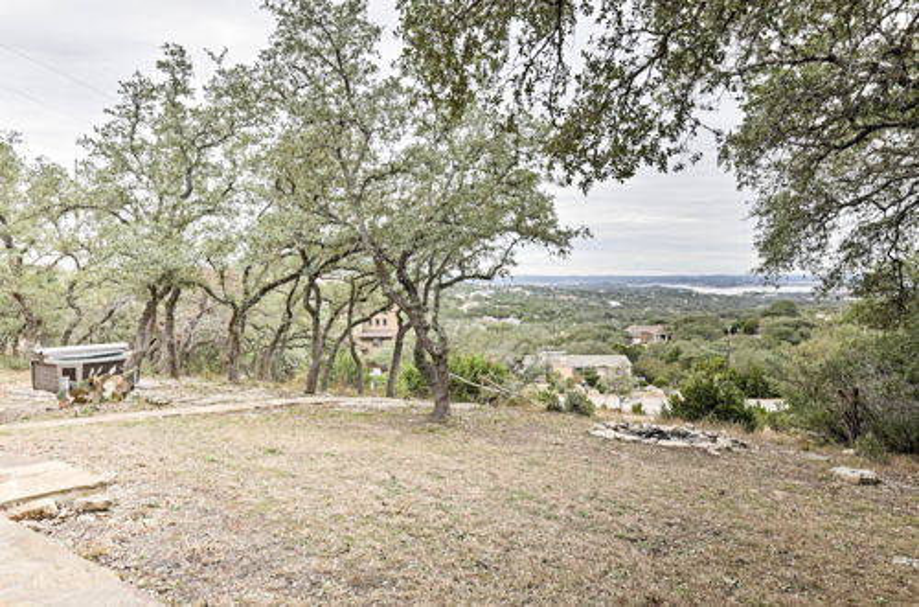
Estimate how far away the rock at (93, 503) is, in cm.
356.3
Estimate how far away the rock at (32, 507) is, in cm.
340.1
